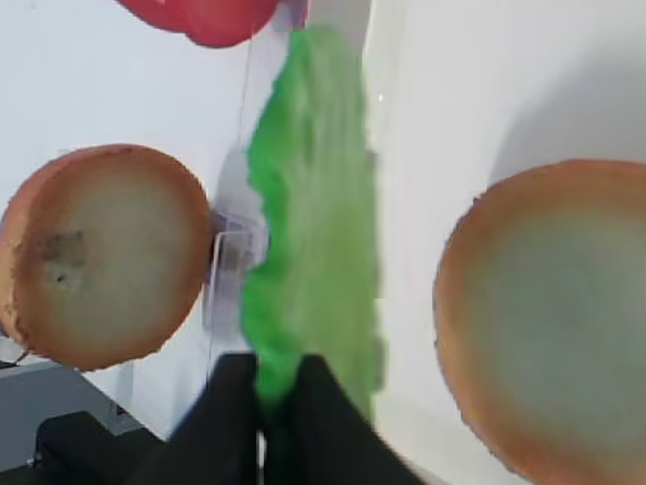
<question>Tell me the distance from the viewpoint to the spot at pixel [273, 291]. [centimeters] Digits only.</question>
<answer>10.9</answer>
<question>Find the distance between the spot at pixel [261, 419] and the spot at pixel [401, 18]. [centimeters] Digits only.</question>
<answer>19.4</answer>
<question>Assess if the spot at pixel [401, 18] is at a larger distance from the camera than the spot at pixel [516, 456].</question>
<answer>Yes.</answer>
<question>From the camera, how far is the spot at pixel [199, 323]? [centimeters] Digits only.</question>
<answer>35.1</answer>
